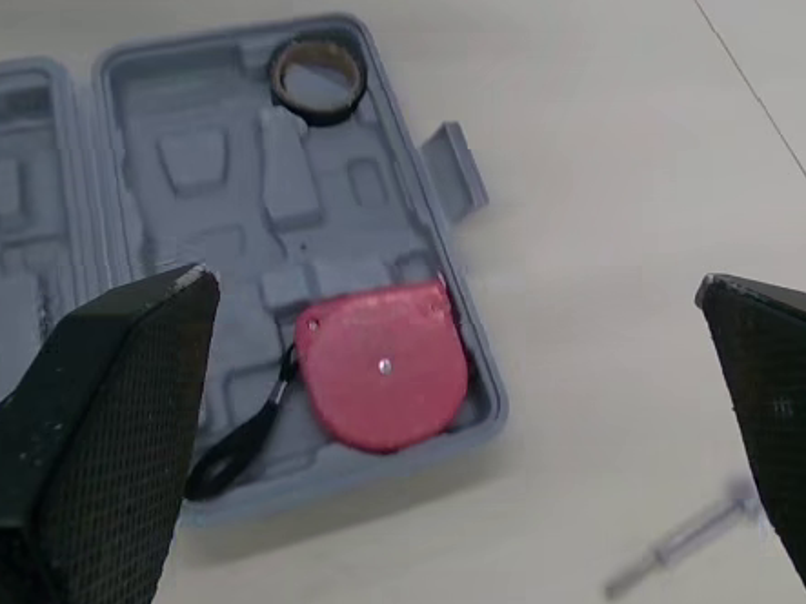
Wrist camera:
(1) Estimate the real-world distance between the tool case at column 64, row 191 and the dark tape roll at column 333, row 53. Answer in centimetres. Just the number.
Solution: 12.6
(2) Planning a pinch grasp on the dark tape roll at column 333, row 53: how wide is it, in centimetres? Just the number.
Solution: 4.1
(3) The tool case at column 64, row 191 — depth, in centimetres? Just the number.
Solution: 27.1
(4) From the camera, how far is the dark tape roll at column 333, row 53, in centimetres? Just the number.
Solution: 31.4
